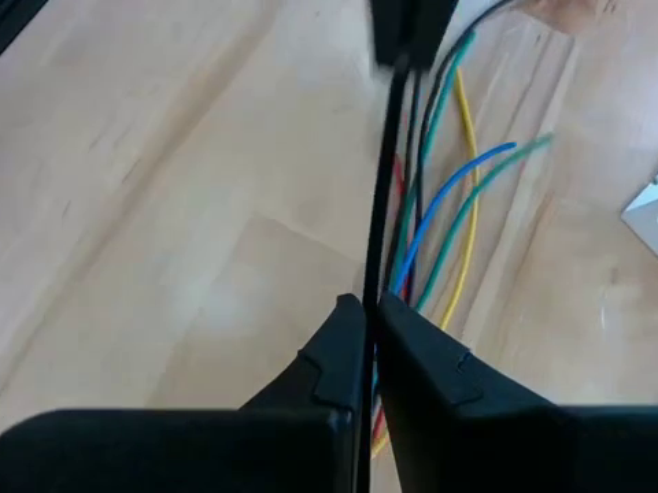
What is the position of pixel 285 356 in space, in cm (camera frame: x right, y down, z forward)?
(-1.6, 4.0, 16.2)

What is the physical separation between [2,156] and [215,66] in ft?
0.290

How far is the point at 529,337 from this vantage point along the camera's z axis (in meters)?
0.175

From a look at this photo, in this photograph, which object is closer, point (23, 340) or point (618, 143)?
point (23, 340)

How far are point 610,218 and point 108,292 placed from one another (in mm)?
209

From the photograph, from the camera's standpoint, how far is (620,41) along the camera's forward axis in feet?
0.719

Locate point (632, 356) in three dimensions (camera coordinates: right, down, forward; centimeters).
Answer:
(12.6, 4.6, 17.8)

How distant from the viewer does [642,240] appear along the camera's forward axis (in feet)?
0.623

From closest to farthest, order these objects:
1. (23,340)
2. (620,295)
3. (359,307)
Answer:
(359,307)
(23,340)
(620,295)

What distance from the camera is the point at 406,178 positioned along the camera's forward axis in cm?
18.2

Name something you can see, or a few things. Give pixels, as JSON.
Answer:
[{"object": "black ziptie", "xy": [381, 206]}, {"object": "cables", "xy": [432, 206]}]

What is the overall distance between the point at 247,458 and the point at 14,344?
0.157 meters

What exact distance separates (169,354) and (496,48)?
0.644 ft

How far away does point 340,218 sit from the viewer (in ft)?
0.584

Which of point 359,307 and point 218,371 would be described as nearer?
point 359,307

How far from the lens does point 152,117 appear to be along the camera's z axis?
178mm

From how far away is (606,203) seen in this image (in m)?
0.194

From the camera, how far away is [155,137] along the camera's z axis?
6.94 inches
